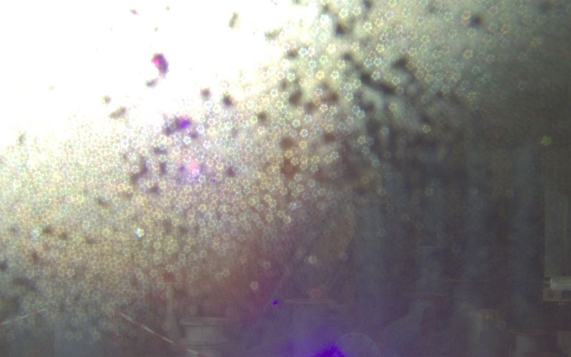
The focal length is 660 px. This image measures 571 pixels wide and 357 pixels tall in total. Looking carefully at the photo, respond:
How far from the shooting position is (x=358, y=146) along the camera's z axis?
19.1 meters

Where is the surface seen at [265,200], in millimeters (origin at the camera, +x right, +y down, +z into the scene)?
(-640, 658, 20086)

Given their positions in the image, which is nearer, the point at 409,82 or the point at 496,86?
the point at 409,82

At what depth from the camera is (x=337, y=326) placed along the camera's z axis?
237 inches

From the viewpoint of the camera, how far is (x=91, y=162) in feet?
73.9

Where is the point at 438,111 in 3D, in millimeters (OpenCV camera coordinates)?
(3480, -1457, 15540)

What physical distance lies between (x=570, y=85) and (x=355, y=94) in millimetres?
4241

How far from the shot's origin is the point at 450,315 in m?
7.56

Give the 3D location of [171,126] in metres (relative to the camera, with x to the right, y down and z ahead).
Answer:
(-3.11, -1.34, 17.70)

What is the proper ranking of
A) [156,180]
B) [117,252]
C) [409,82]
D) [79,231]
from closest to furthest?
[409,82] < [79,231] < [117,252] < [156,180]

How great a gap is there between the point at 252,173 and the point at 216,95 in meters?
5.95

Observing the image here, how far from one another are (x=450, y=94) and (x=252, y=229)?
312 inches

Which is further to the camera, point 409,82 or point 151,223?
point 151,223

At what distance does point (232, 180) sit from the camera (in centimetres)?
2058

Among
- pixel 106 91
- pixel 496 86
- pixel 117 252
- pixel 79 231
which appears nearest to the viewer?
pixel 496 86

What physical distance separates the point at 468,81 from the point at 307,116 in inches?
163

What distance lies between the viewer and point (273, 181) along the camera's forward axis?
20041 mm

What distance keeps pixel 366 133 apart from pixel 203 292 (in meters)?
8.10

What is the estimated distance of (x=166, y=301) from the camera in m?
8.75

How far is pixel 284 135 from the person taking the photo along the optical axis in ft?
59.4

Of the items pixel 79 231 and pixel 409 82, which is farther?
pixel 79 231

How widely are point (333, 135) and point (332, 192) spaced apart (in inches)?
227

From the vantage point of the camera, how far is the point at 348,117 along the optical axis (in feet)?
53.6
